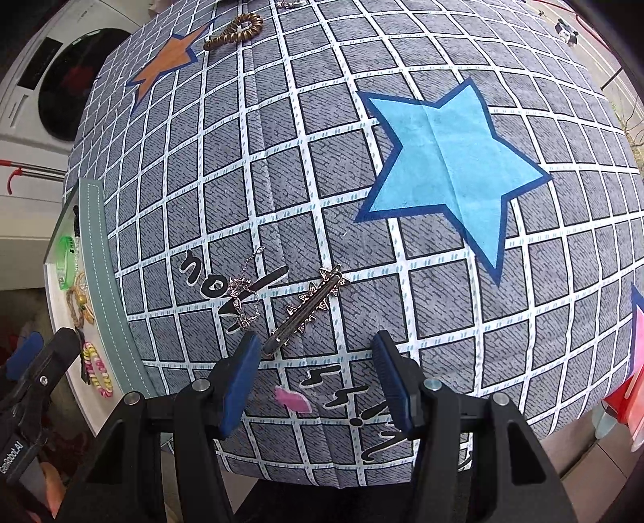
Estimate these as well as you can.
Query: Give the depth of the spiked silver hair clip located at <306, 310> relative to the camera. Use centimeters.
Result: 13.4 centimeters.
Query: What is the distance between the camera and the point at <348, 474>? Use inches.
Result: Its depth is about 5.2 inches.
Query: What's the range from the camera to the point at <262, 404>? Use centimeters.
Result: Depth: 14.7 centimeters.
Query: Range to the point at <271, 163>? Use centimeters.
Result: It's about 14.1 centimeters away.
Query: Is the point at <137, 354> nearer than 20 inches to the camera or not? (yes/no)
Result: yes
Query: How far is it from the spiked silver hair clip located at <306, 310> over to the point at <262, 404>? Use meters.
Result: Looks like 0.075 meters.
